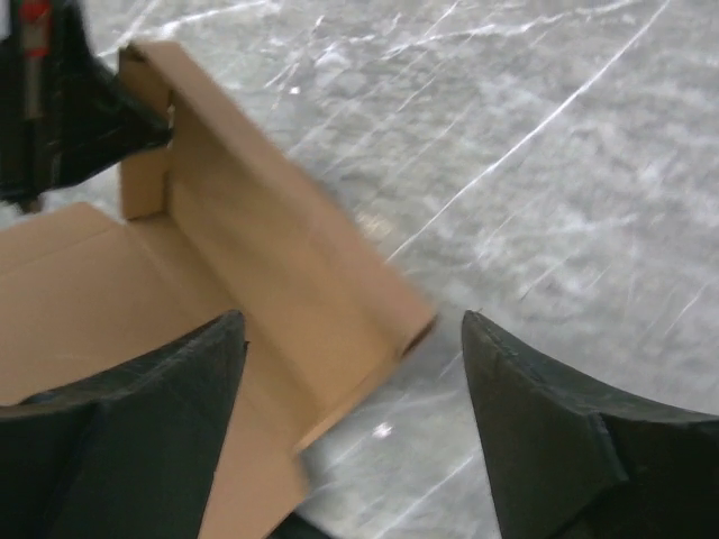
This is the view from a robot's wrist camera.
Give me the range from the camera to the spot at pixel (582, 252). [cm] Looks like 27.5 centimetres.
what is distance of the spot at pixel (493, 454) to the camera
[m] Roughly 0.108 metres.
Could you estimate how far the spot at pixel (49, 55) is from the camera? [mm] I'd say 158 millimetres.
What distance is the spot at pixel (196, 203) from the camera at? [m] I'd say 0.296 metres.
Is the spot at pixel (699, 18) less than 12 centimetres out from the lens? No.
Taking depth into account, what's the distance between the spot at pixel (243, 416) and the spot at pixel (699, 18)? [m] Just about 0.386 metres.
